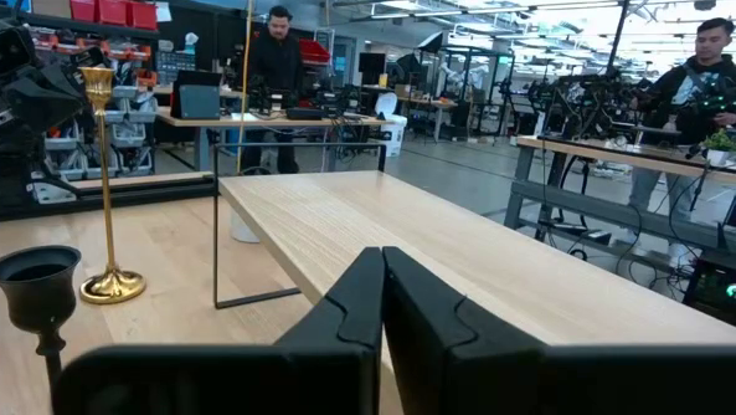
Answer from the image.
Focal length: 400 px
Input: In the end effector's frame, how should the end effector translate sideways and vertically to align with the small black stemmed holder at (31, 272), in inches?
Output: You'd move 5.8in left and 1.5in down.
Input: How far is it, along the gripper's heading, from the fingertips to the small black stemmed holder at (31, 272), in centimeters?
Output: 5.6cm.
